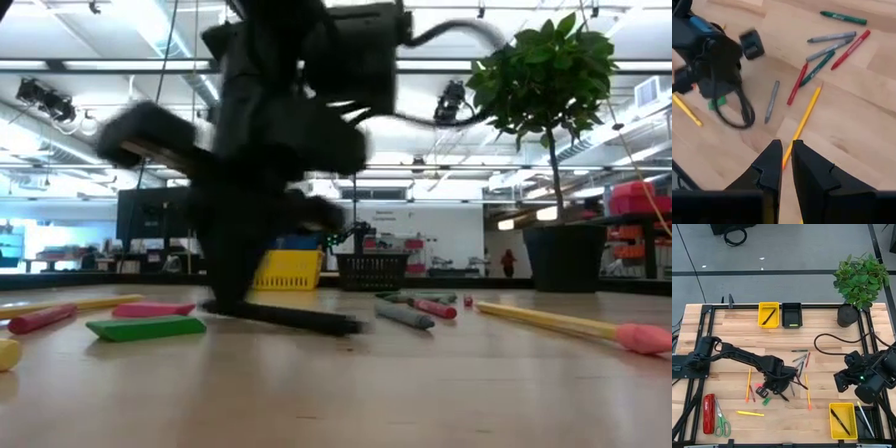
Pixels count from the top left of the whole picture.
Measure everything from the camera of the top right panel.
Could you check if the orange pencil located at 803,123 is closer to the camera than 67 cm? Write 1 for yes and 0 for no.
1
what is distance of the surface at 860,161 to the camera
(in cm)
Around 33.0 cm
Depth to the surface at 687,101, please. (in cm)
Around 50.1 cm
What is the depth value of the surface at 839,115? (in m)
Around 0.352 m
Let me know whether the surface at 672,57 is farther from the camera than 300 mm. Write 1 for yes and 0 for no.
1
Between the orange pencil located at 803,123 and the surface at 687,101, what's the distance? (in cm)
Around 31.6 cm
